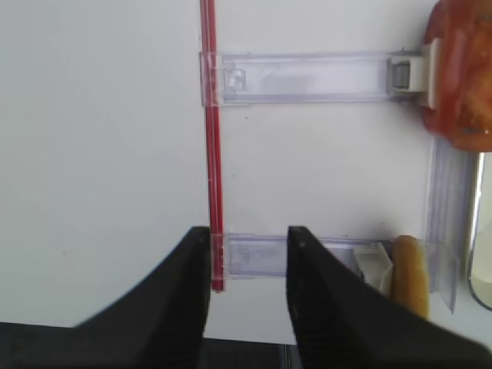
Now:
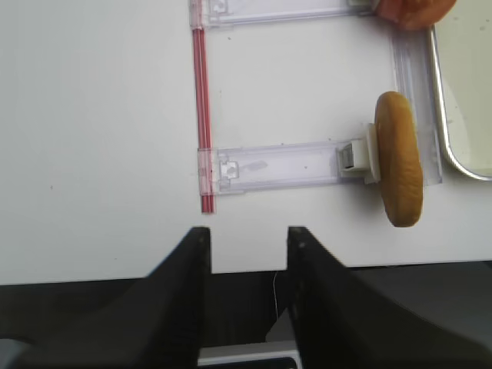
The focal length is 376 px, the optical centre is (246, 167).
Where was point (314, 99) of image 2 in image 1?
[335, 194]
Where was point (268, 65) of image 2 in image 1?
[288, 152]
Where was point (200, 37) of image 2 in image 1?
[213, 114]
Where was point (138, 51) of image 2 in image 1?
[146, 125]
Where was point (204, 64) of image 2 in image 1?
[218, 146]
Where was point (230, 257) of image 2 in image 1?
[237, 331]
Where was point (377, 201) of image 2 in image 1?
hidden
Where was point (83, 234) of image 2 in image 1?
[103, 298]
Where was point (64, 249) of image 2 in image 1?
[87, 307]
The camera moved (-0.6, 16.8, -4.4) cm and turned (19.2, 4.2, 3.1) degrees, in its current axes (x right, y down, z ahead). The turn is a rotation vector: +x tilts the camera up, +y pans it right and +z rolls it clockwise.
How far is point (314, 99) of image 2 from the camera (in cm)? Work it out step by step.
Same point in image 1: (335, 194)
Lens distortion: small
With the camera's turn undone = (335, 194) rotated by (-19.2, -4.2, -3.1) degrees = (317, 323)
Disparity in y = 323 − 99 = 224 px
Pixels from centre = 323 − 167 = 156 px
Depth = (focal length × move down − pixels from centre × move ahead) / disparity = (376 × 16.8 − 156 × (-4.4)) / 224 = (6316.8 − (-686.4)) / 224 = 7003.2 / 224 = 31.3 cm
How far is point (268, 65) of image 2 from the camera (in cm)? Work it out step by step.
Same point in image 1: (288, 152)
Lens distortion: small
With the camera's turn undone = (288, 152) rotated by (-19.2, -4.2, -3.1) degrees = (264, 279)
Disparity in y = 279 − 65 = 214 px
Pixels from centre = 279 − 167 = 112 px
Depth = (focal length × move down − pixels from centre × move ahead) / disparity = (376 × 16.8 − 112 × (-4.4)) / 214 = (6316.8 − (-492.8)) / 214 = 6809.6 / 214 = 31.8 cm
